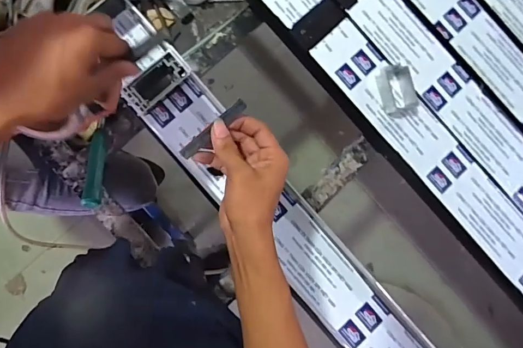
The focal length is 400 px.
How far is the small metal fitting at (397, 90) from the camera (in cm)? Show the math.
Endpoints: (388, 64), (405, 115)
Real size ≈ 9.5 cm
Size in the image = √((405 - 388)² + (115 - 64)²) = 54 px
Distance = focal length · real size / size in the image = 400 · 9.5 / 54 = 70.4 cm
